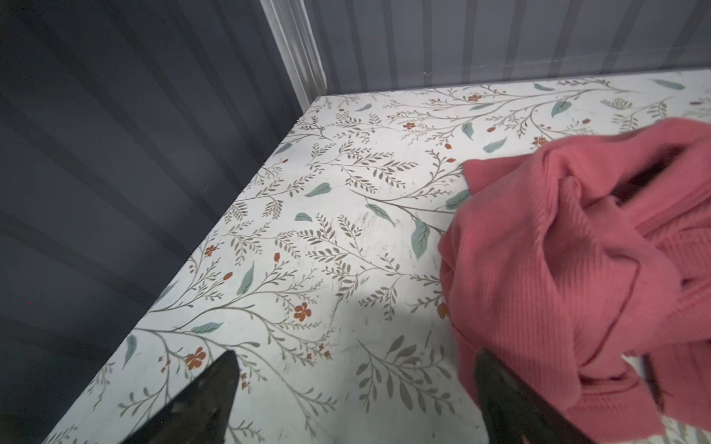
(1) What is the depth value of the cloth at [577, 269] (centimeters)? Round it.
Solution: 10 cm
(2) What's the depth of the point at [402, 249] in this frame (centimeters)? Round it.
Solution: 21 cm
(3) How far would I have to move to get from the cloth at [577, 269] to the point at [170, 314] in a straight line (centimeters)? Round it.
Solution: 30 cm
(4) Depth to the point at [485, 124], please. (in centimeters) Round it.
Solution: 29 cm
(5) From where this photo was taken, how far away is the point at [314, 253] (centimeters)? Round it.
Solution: 23 cm
